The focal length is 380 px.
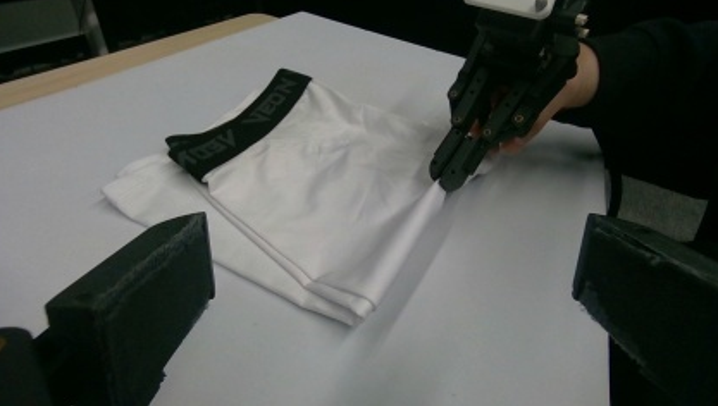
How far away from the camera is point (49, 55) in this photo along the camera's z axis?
5.450 ft

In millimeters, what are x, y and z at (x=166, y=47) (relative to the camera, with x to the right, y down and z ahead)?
(-267, -216, 515)

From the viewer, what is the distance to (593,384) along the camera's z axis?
0.208 m

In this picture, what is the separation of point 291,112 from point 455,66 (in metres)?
0.285

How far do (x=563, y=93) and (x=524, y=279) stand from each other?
151mm

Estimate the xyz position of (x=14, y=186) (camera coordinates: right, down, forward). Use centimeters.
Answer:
(-24.5, -1.2, 26.5)

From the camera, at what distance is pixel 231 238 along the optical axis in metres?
0.251

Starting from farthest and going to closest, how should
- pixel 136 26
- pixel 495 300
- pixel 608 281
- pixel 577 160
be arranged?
pixel 136 26, pixel 577 160, pixel 495 300, pixel 608 281

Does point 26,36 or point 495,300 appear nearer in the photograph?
point 495,300

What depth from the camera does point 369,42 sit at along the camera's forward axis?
56.3 centimetres

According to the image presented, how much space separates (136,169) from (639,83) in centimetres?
41.8

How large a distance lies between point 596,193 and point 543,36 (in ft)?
0.598

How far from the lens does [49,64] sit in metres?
1.681

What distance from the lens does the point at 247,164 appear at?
1.013 feet

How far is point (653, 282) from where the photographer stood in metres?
0.067

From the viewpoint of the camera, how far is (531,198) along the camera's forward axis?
328mm

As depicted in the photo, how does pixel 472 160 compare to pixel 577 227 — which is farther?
pixel 577 227

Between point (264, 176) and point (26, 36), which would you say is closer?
point (264, 176)

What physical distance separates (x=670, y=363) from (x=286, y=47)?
1.734 ft

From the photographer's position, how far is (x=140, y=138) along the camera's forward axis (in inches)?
12.71

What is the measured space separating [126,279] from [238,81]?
0.403 metres

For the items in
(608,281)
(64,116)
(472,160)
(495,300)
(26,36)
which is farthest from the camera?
(26,36)

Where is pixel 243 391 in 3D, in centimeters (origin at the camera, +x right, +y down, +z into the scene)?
(-5.7, 9.4, 18.5)
